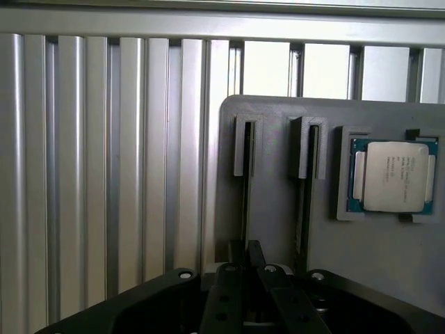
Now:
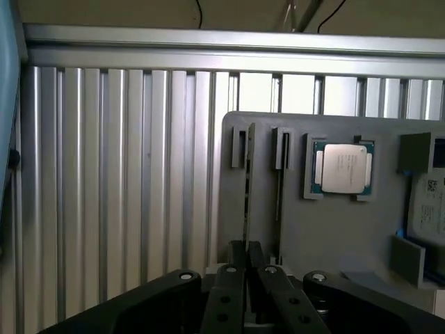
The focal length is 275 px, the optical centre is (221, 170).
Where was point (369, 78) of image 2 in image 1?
[426, 49]
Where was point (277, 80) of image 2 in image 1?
[296, 53]
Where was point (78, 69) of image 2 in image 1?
[15, 35]
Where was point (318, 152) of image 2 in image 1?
[358, 154]
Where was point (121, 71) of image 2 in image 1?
[76, 38]
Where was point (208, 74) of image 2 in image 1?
[199, 42]
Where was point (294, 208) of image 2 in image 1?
[321, 232]
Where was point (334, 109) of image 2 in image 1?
[377, 92]
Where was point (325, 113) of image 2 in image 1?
[364, 97]
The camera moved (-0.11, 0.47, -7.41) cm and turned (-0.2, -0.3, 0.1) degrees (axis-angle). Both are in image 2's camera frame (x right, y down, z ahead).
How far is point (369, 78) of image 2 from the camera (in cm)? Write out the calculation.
In image 1: (426, 49)
Lens distortion: small
Without the rotation = (426, 49) rotated by (0.2, 0.3, -0.1) degrees = (428, 47)
Shift in x = 428 - 369 = 59 px
Pixels from centre = 428 - 221 = 207 px
Depth = (focal length * move right - pixels from centre * move ahead) / shift = (275 * (-0.11) - 207 * (-7.41)) / 59 = (-30.25 - (-1533.87)) / 59 = 1503.62 / 59 = 25.5 cm
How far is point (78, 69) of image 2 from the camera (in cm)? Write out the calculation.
In image 1: (15, 35)
Lens distortion: small
Without the rotation = (15, 35) rotated by (0.2, 0.3, -0.1) degrees = (17, 35)
Shift in x = 17 - 78 = -61 px
Pixels from centre = 17 - 221 = -204 px
Depth = (focal length * move right - pixels from centre * move ahead) / shift = (275 * (-0.11) - (-204) * (-7.41)) / (-61) = (-30.25 - 1511.64) / (-61) = -1541.89 / (-61) = 25.3 cm
